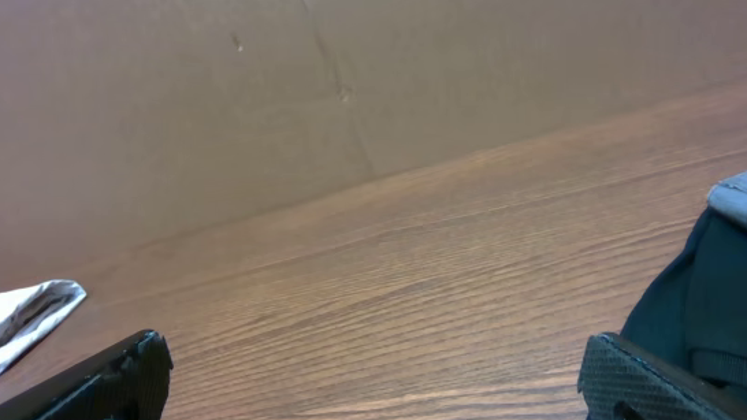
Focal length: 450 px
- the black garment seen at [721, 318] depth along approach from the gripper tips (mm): 125
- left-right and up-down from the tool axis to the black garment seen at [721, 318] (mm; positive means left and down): (-194, 96)
